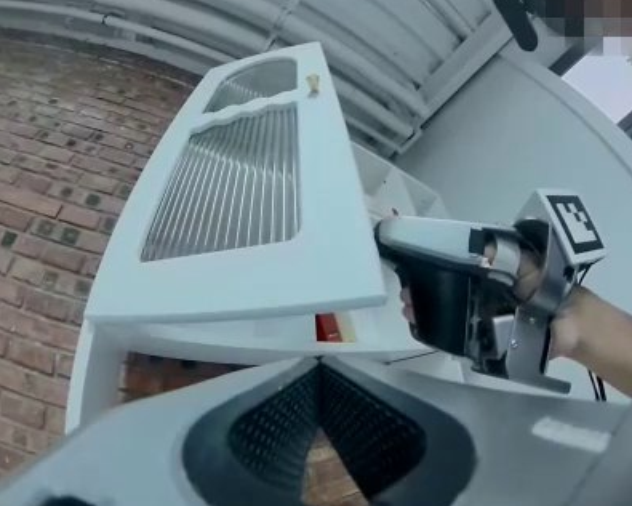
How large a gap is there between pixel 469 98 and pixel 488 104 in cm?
17.3

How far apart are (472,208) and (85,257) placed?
5.211ft

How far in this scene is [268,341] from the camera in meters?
0.323

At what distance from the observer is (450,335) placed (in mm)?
184

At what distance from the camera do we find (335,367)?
10.0cm

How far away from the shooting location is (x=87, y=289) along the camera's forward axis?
1.422 feet

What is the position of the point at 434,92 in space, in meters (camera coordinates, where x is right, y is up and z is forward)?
(0.811, 1.081, 1.351)

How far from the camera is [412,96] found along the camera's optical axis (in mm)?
1160

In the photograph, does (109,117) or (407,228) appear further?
(109,117)

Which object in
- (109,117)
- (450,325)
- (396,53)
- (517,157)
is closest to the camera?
(450,325)

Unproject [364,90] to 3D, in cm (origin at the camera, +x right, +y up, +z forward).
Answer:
(30.5, 100.6, 130.4)

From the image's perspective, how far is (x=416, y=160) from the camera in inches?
61.81

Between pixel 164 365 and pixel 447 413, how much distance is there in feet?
1.902

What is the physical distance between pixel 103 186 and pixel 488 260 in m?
0.862

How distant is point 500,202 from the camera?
1.028m

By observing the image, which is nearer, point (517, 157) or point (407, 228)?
point (407, 228)

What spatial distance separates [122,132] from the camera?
64.5 cm

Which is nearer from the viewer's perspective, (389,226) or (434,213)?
(389,226)

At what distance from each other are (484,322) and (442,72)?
1.860 m

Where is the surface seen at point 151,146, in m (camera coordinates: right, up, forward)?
(-0.572, 0.367, 0.690)

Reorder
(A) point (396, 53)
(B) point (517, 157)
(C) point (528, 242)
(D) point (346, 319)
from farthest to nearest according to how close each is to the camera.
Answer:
(A) point (396, 53) > (B) point (517, 157) > (D) point (346, 319) > (C) point (528, 242)

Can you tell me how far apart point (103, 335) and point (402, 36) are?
1927 millimetres

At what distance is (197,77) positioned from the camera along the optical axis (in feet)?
3.274
